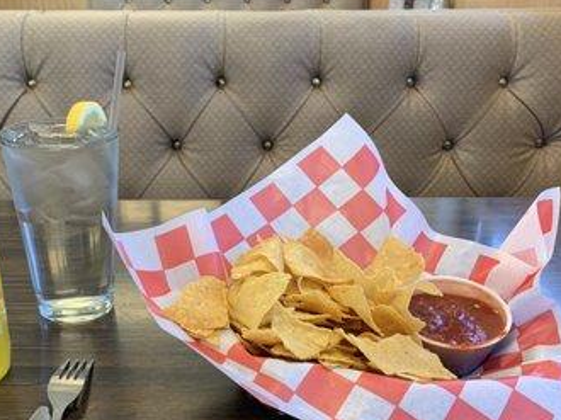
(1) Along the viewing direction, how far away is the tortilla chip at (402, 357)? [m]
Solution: 0.580 m
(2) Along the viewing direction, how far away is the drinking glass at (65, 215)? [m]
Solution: 0.740 m
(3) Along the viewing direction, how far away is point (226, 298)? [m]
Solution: 0.639 m
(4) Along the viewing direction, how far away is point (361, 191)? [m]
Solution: 0.756 m
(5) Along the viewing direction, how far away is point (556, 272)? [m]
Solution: 0.809 m
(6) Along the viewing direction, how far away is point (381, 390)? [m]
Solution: 0.550 m
